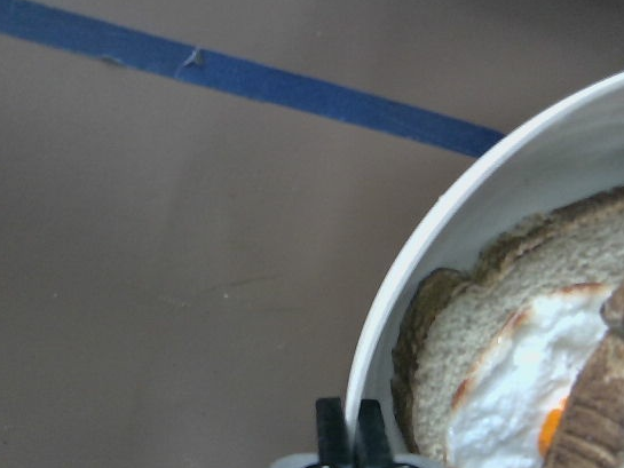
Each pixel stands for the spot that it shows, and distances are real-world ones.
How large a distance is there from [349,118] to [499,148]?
0.171 feet

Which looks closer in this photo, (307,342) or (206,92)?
(206,92)

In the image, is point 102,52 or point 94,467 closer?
point 102,52

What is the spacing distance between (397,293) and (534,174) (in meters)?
0.054

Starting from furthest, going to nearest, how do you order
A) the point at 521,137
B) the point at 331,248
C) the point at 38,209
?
the point at 331,248 > the point at 38,209 > the point at 521,137

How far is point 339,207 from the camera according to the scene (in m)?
0.180

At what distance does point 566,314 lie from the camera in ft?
0.539

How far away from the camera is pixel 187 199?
169 mm

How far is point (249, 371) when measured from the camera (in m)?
0.192

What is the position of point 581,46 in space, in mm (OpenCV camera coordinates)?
(91, -64, 182)

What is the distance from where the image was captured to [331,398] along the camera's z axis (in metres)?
0.158

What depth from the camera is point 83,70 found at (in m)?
0.151

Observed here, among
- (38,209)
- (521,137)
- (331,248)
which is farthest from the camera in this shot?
(331,248)

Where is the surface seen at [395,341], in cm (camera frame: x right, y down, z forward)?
(2.6, 3.3, 16.4)

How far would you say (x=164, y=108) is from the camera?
0.159 meters

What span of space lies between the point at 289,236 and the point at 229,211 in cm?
2.2

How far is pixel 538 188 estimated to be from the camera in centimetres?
15.8

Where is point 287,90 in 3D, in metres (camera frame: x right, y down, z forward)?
(-0.007, -0.045, 0.165)

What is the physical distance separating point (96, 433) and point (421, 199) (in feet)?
0.465

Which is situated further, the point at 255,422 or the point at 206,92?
the point at 255,422

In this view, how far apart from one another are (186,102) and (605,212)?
13.2cm

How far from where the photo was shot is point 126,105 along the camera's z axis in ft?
0.514

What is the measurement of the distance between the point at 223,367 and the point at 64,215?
75 millimetres
